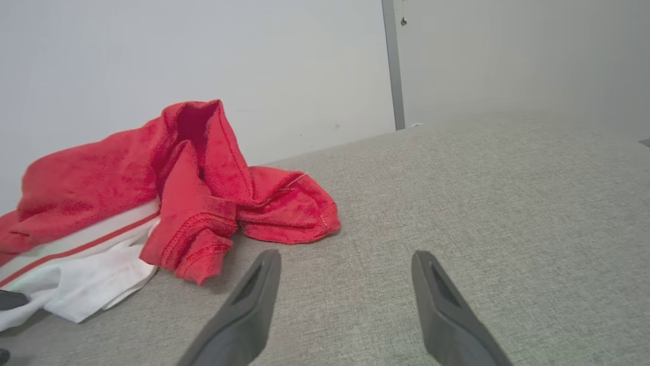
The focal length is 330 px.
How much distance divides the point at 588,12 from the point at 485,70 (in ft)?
0.686

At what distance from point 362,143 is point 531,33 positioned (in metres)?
0.438

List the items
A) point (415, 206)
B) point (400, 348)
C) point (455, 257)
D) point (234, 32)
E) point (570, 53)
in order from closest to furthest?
1. point (400, 348)
2. point (455, 257)
3. point (415, 206)
4. point (234, 32)
5. point (570, 53)

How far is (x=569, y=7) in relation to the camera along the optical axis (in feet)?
1.858

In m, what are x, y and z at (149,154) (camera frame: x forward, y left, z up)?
(0.241, 0.123, 0.019)

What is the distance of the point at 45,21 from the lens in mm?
449

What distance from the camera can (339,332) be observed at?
168 mm

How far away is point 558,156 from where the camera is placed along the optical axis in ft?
0.898

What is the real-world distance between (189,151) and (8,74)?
16.43 inches

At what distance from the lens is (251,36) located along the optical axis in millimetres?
491

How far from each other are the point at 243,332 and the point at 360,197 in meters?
0.195

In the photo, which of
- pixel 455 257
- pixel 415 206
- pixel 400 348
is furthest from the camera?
pixel 415 206

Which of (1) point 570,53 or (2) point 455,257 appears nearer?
(2) point 455,257

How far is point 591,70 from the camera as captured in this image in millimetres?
625

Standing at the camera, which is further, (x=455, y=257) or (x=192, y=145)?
(x=192, y=145)

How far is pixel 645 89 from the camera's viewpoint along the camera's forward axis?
26.10 inches

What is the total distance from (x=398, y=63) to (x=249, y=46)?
240 millimetres

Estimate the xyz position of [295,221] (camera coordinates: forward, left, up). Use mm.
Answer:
(236, 20, -27)

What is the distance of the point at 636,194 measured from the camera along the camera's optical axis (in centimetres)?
21.5

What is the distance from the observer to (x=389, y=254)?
0.207 m

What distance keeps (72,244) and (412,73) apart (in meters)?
0.526

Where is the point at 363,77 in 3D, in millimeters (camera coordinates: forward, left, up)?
(537, -61, 166)

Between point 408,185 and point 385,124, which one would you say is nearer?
point 408,185
